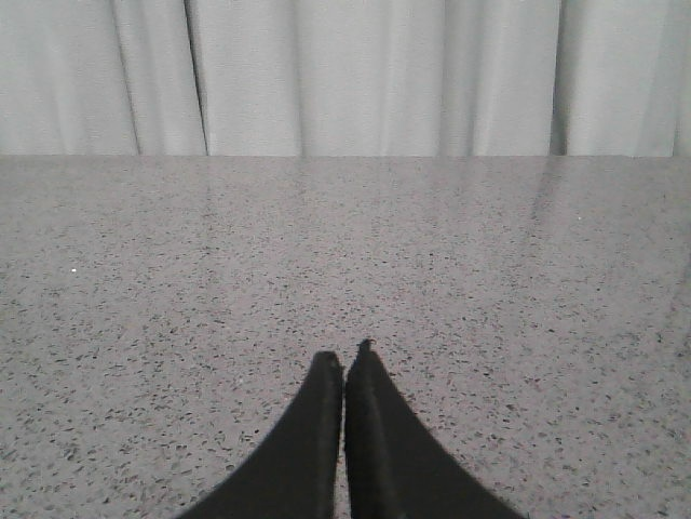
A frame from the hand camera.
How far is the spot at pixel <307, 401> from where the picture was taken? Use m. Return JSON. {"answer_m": 0.089}
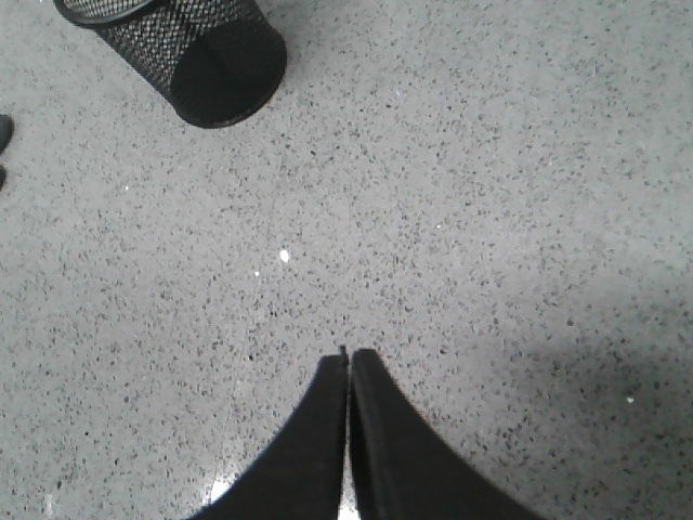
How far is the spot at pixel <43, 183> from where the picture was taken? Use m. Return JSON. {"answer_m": 0.361}
